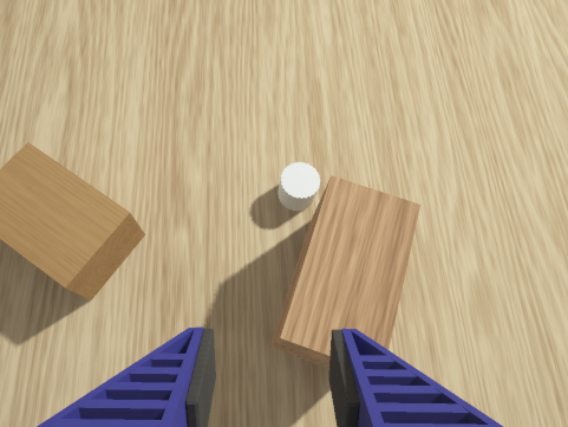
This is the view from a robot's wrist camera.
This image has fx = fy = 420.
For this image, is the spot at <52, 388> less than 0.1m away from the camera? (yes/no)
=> No.
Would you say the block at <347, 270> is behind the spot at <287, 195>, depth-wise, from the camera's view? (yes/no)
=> No.
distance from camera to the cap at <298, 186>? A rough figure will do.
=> 0.22m.
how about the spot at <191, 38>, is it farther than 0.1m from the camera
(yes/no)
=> Yes.
